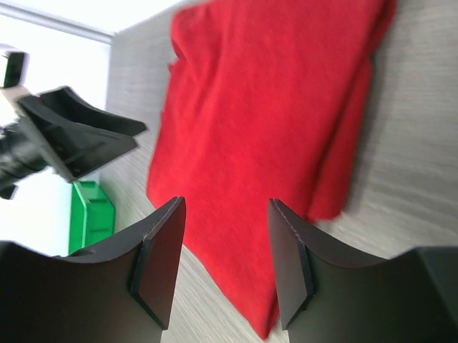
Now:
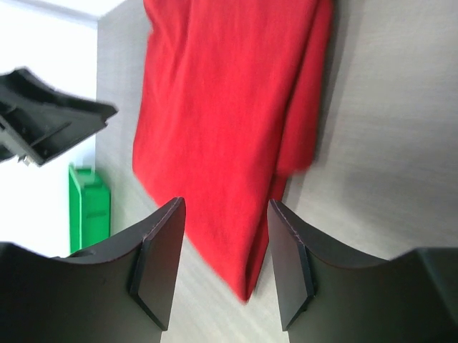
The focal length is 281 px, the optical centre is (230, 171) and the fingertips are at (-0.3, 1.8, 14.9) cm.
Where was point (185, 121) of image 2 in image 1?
[211, 155]
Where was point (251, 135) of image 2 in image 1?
[283, 177]
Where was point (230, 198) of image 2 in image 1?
[257, 236]
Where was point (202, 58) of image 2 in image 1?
[234, 98]
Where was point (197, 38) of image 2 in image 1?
[228, 77]
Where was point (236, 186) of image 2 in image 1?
[264, 226]
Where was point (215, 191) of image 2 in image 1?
[241, 227]
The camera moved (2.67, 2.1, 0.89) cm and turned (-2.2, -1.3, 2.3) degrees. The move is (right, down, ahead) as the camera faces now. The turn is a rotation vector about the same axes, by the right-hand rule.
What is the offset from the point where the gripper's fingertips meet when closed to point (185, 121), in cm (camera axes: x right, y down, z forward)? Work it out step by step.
In image 1: (211, 155)
Lens distortion: small
Without the rotation = (211, 155) rotated by (2.2, 1.3, -2.3) degrees = (217, 145)
Parallax in x = 217 - 185 = 32 px
Pixels from centre = 217 - 230 = -13 px
Depth = (focal length × move right - pixels from centre × move ahead) / parallax = (281 × 2.67 - (-13) × 0.89) / 32 = (750.27 - (-11.57)) / 32 = 761.84 / 32 = 23.8 cm
Right of the camera = (x - centre x) × depth / focal length = (185 - 230) × 23.8 / 281 = -3.8 cm
Down from the camera = (y - centre y) × depth / focal length = (121 - 171) × 23.8 / 281 = -4.2 cm
From the fingertips = (right, down, depth) - fingertips = (-3.8, -4.2, 23.8) - (-0.3, 1.8, 14.9) = (-3.5, -6.0, 8.9) cm
Is that point where the fingertips would close? no
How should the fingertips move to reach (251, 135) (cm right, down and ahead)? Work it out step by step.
In image 1: (283, 177)
Lens distortion: small
Without the rotation = (283, 177) rotated by (2.2, 1.3, -2.3) degrees = (290, 164)
Parallax in x = 290 - 251 = 39 px
Pixels from centre = 290 - 230 = 60 px
Depth = (focal length × move right - pixels from centre × move ahead) / parallax = (281 × 2.67 - 60 × 0.89) / 39 = (750.27 - 53.4) / 39 = 696.87 / 39 = 17.9 cm
Right of the camera = (x - centre x) × depth / focal length = (251 - 230) × 17.9 / 281 = 1.3 cm
Down from the camera = (y - centre y) × depth / focal length = (135 - 171) × 17.9 / 281 = -2.3 cm
From the fingertips = (right, down, depth) - fingertips = (1.3, -2.3, 17.9) - (-0.3, 1.8, 14.9) = (1.6, -4.1, 3.0) cm
Is that point where the fingertips would close? no
